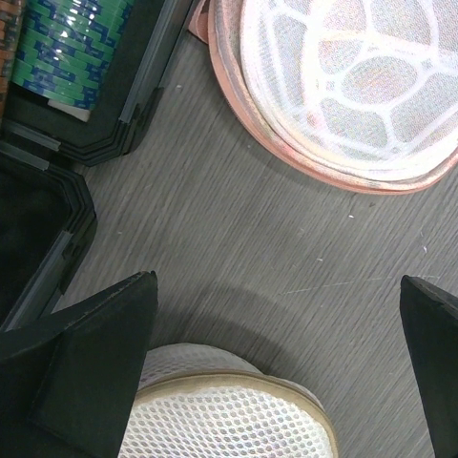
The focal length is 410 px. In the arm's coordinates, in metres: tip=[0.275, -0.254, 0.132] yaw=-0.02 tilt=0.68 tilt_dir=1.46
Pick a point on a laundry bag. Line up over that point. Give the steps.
Laundry bag: at (215, 410)
Going straight down, the gripper lands at: (266, 224)
Error right in the image ~ -0.030 m
Error up in the image ~ -0.090 m
Image right, in the arm's axes = (cos(yaw), sin(yaw)) = (cos(-0.02), sin(-0.02)) = (1.000, -0.020)
Image up, in the arm's axes = (-sin(yaw), cos(yaw)) = (0.020, 1.000)
Move = error right * image right + error up * image up = -0.030 * (1.000, -0.020) + (-0.090) * (0.020, 1.000) = (-0.032, -0.089) m
Goal = tip + move = (0.275, -0.254) + (-0.032, -0.089) = (0.243, -0.343) m
Length of the move = sqrt((-0.032)**2 + (-0.089)**2) = 0.095 m
Already lined up (within 0.02 m)? 0.095 >= 0.02, so no
